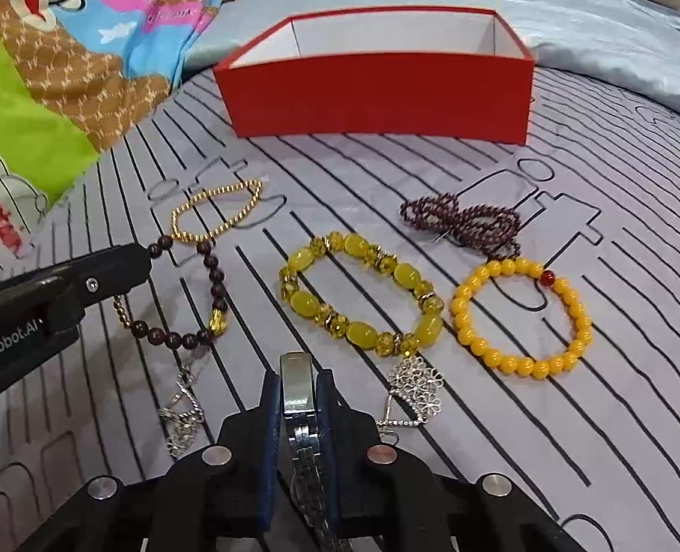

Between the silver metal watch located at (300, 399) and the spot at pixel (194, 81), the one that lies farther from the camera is the spot at pixel (194, 81).
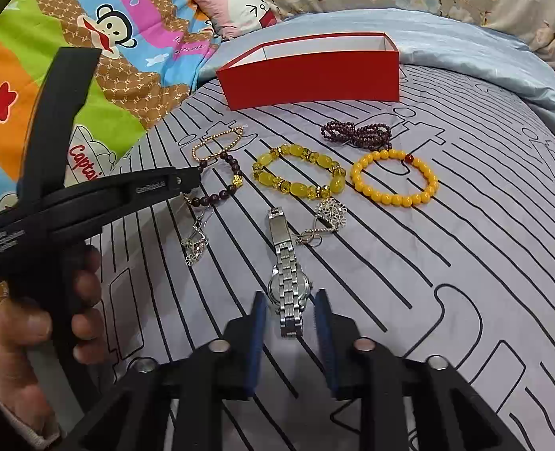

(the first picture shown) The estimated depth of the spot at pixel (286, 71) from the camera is 23 cm.
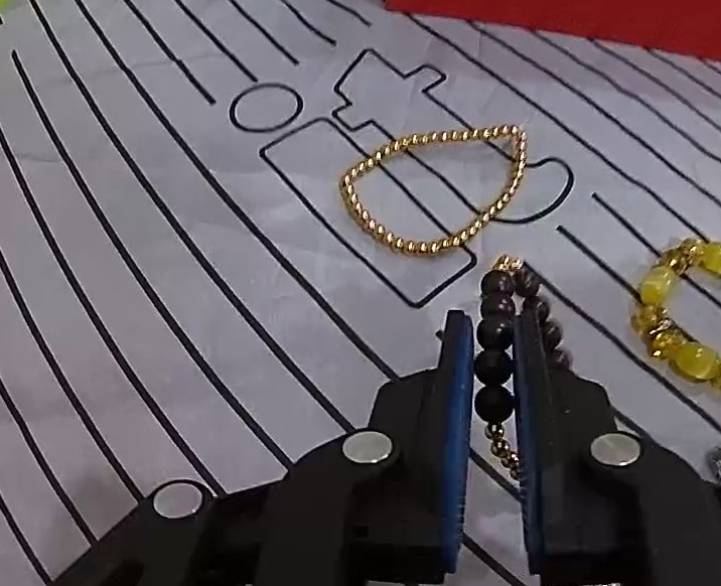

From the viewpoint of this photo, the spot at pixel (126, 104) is 21 cm away.
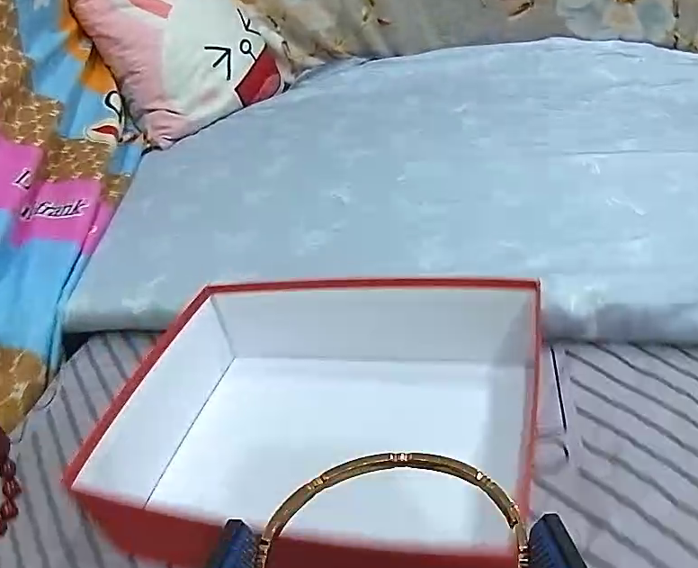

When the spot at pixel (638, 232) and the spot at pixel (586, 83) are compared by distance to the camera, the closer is the spot at pixel (638, 232).
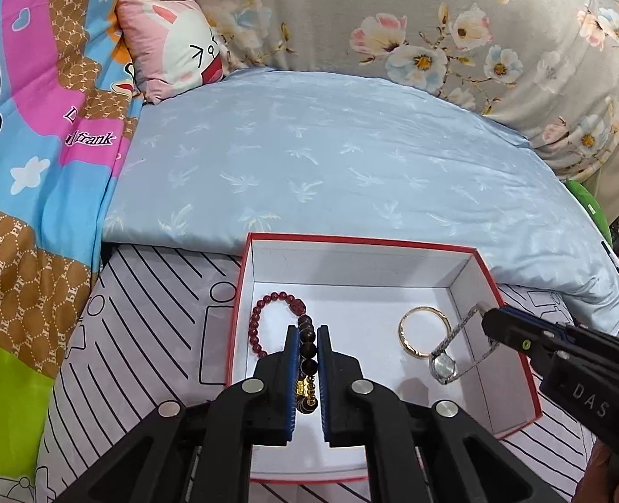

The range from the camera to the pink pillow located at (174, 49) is 49 cm.
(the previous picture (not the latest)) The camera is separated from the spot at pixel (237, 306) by 39 cm.
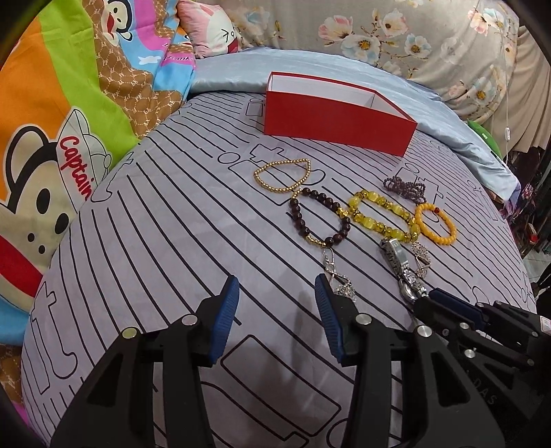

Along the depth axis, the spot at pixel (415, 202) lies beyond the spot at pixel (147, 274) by 8 cm.
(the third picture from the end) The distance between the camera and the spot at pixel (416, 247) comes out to 43 cm.
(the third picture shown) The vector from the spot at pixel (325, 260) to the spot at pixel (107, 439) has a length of 8 cm.
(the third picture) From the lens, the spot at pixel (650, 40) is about 23 cm away.
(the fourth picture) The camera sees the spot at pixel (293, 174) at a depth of 62 cm.
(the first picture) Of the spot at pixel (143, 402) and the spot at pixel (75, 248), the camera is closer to the spot at pixel (143, 402).
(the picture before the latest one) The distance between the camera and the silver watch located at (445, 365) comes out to 22 cm.
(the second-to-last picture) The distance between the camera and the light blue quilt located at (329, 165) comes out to 37 cm.
